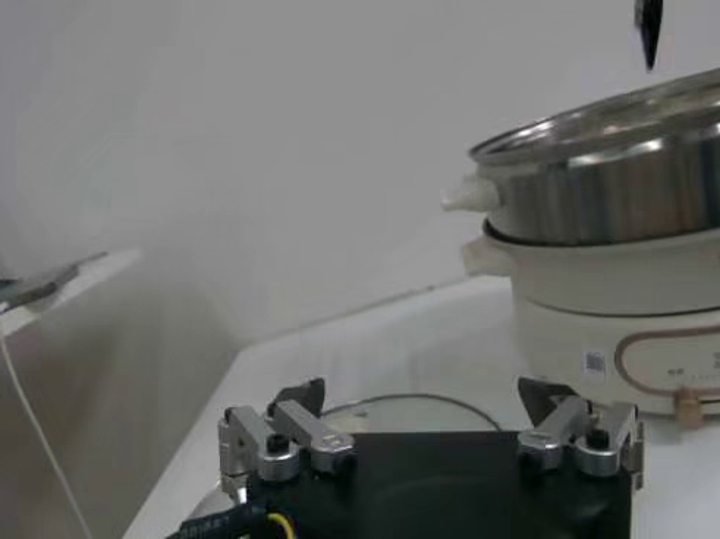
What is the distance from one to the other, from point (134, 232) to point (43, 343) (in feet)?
0.84

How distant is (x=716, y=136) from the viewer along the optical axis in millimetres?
256

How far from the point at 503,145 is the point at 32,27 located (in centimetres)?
66.9

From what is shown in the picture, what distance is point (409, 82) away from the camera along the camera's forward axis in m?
0.69

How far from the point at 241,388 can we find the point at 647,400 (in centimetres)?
48.8

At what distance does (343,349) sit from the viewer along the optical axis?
66.5 cm

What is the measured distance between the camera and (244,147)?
0.73 m

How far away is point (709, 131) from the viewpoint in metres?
0.26

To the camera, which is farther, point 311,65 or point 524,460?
point 311,65

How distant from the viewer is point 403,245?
76.4 cm

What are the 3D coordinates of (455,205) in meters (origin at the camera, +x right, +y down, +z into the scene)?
(0.080, -0.053, 0.397)

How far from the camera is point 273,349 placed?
749 mm

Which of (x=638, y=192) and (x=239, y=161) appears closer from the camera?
(x=638, y=192)

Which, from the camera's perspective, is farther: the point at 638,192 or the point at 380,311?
the point at 380,311

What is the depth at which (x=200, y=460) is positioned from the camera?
0.51 m

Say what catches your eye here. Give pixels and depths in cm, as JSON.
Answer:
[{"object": "steamer", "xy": [687, 221], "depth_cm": 27.7}]

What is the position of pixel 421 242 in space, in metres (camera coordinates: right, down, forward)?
(0.099, -0.043, 0.761)

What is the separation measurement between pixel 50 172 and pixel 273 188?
333 millimetres
